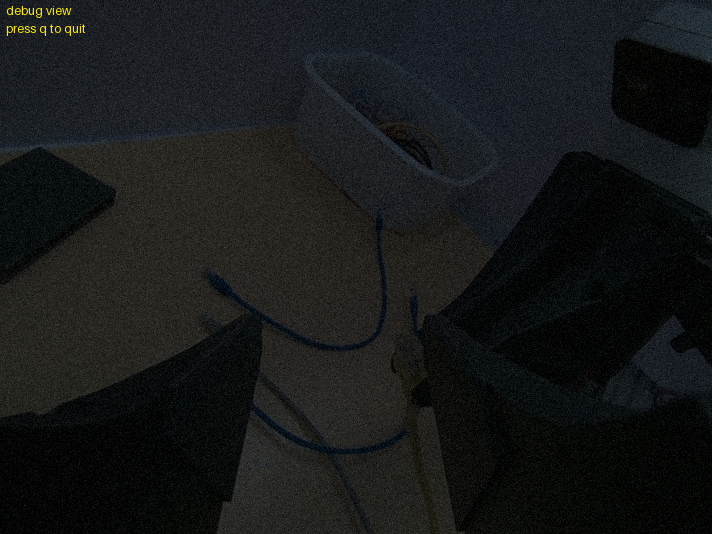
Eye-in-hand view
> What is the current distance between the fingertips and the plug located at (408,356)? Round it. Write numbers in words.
Three centimetres
